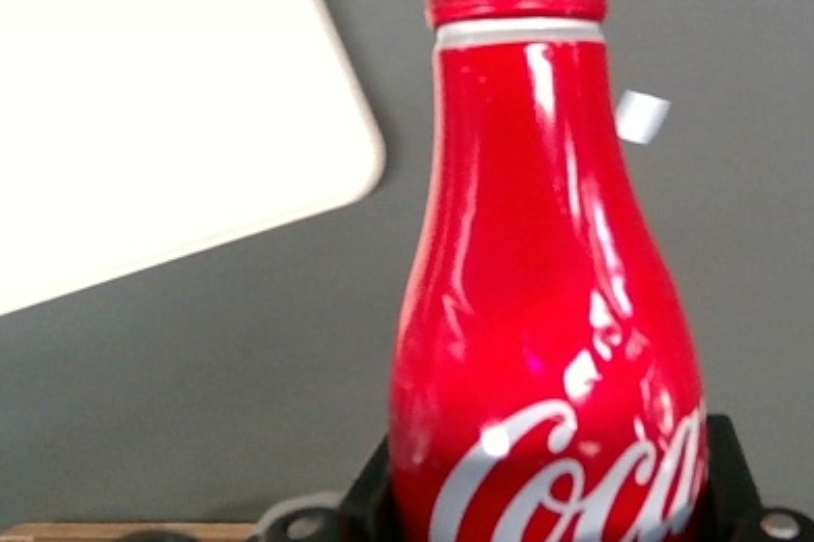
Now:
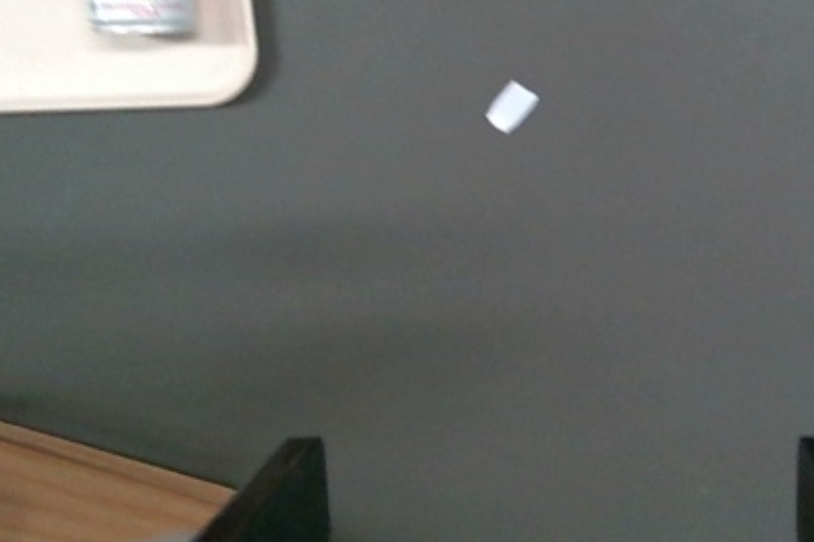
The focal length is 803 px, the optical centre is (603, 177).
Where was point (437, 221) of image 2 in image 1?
hidden
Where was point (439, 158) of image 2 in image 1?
hidden
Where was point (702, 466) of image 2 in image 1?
out of view
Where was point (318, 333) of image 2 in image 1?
hidden
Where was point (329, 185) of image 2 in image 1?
hidden
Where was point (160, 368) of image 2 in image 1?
[368, 438]
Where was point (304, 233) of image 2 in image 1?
hidden
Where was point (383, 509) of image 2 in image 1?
hidden
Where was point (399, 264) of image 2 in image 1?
hidden
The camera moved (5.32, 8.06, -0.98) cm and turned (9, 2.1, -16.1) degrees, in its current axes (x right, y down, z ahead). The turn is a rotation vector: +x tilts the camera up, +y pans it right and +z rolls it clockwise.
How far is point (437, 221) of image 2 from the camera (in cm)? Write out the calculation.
Same point in image 1: hidden, so can't triangulate
Estimated depth ≈ 49.9 cm
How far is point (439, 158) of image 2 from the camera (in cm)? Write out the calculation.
Same point in image 1: hidden, so can't triangulate
Estimated depth ≈ 49.1 cm
